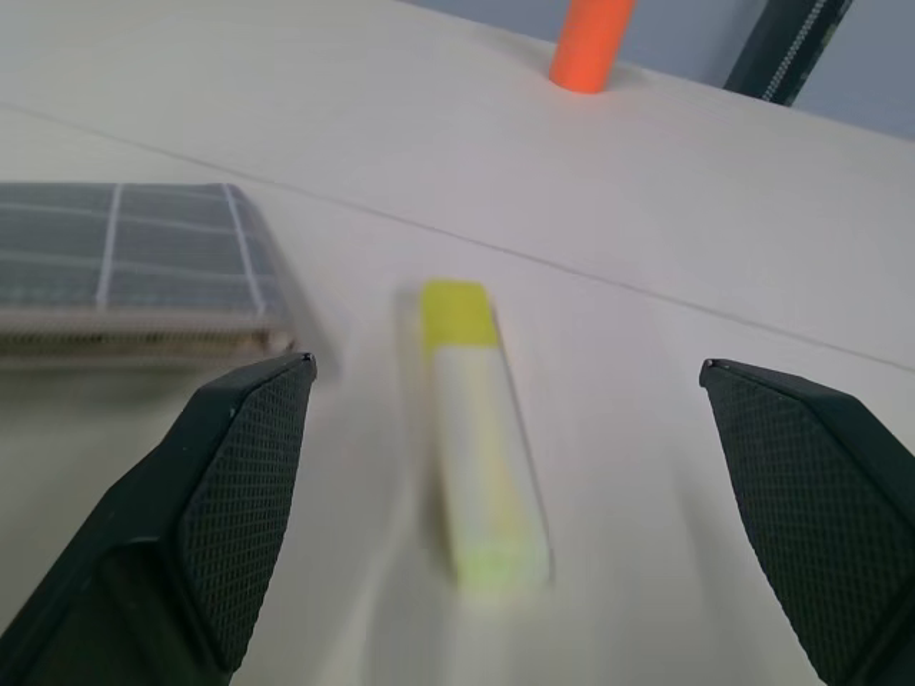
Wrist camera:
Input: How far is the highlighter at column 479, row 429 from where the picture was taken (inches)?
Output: 7.0 in
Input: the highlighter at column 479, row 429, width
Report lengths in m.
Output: 0.029 m
